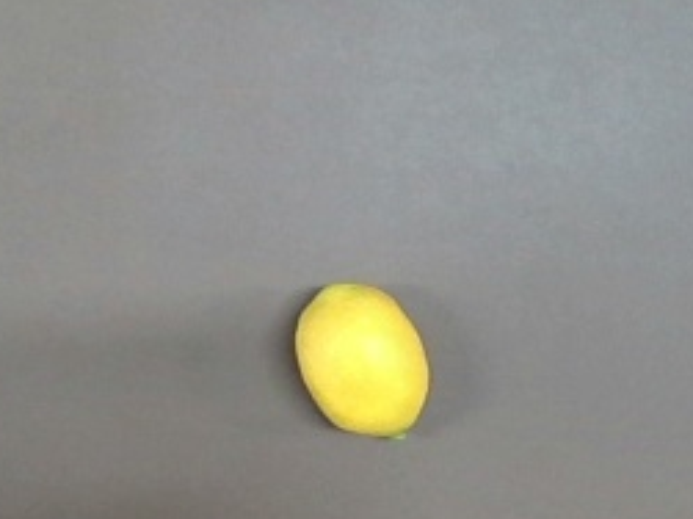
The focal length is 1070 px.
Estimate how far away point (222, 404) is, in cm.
59.4
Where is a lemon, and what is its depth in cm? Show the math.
Location: (357, 346)
Edge pixels: (363, 285), (363, 432)
Span in pixels = 432 - 285 = 147 px
Real span ≈ 7.6 cm
Depth = focal length × real span / span in pixels = 1070 × 7.6 / 147 = 55.3 cm
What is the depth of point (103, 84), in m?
0.560
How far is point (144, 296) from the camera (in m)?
0.582
